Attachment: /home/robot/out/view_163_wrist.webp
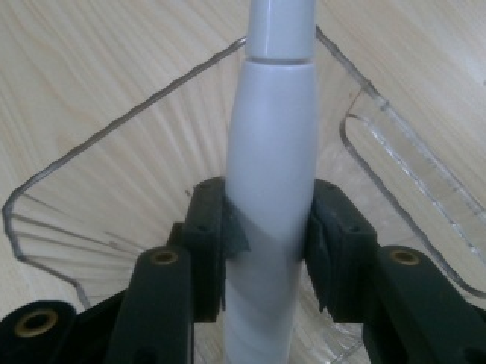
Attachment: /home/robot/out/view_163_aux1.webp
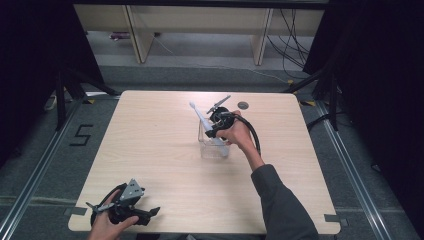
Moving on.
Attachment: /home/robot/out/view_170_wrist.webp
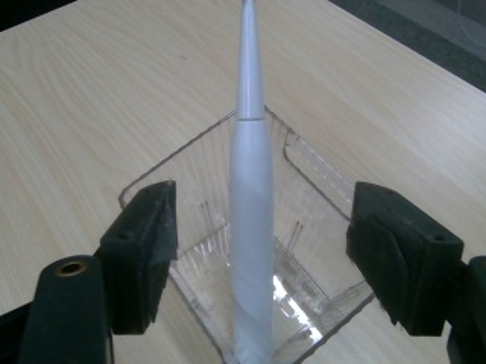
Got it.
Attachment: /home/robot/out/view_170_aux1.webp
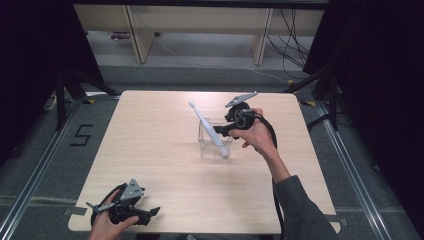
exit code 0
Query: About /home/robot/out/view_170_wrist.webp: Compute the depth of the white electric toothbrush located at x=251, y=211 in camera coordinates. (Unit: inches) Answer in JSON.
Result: {"value_in": 6.3}
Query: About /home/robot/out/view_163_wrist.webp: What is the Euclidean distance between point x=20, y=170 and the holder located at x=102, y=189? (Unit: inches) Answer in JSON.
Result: {"value_in": 2.1}
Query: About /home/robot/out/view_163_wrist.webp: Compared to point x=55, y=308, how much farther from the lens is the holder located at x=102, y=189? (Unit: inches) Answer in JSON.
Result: {"value_in": 5.2}
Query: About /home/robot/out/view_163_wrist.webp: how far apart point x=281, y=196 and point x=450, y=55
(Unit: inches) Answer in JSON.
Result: {"value_in": 7.9}
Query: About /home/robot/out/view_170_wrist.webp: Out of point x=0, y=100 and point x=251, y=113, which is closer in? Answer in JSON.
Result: {"value": "point x=251, y=113"}
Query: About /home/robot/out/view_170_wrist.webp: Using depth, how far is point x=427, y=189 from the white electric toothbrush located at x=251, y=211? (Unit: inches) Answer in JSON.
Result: {"value_in": 7.7}
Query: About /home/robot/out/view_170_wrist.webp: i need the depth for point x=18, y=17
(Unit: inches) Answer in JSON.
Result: {"value_in": 16.8}
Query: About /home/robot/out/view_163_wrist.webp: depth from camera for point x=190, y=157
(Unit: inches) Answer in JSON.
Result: {"value_in": 7.8}
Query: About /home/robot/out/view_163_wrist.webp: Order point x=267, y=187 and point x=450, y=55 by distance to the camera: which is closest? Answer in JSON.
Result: {"value": "point x=267, y=187"}
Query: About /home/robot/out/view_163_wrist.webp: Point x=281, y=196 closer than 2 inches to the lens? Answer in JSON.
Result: {"value": false}
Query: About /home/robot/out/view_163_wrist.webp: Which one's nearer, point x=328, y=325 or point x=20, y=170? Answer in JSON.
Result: {"value": "point x=328, y=325"}
